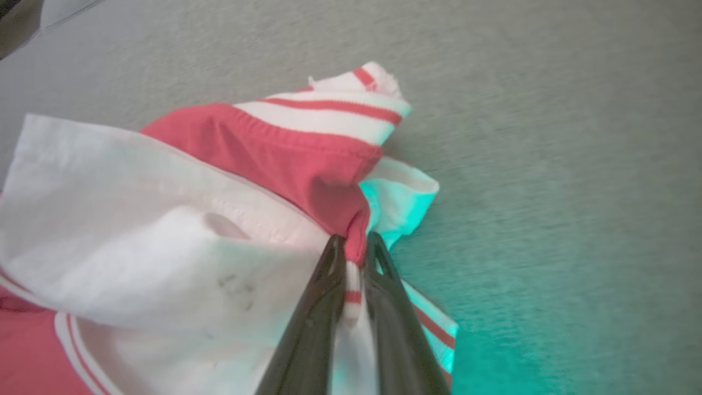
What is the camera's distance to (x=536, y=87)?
10.8 centimetres

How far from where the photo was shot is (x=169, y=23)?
0.171 metres

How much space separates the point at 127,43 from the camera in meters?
0.175

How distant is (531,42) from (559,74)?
20 mm

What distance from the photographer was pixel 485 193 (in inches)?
3.93

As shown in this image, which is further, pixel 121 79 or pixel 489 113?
pixel 121 79

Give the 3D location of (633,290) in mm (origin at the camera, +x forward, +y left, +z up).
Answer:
(84, -91, -23)

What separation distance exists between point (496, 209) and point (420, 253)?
0.104 ft

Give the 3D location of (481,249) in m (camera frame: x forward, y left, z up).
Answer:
(0.095, -0.046, -0.010)

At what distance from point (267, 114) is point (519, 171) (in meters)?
0.095

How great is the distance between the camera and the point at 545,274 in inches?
3.53

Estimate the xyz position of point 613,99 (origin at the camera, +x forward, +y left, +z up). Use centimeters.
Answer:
(10.1, -10.3, 4.7)

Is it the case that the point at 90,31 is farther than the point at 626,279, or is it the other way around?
the point at 90,31

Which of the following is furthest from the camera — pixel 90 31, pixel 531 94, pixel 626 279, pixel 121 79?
pixel 90 31

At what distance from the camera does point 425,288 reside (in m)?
0.096

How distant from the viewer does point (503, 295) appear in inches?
3.56

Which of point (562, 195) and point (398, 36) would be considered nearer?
point (562, 195)

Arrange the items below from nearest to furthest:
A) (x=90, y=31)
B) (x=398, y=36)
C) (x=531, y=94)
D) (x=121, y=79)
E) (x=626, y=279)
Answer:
(x=626, y=279) < (x=531, y=94) < (x=398, y=36) < (x=121, y=79) < (x=90, y=31)

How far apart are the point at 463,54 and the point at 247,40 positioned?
11.4 centimetres

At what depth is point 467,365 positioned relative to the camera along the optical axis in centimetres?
8.9

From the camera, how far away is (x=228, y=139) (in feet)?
0.336

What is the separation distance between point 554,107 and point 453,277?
3.10 inches
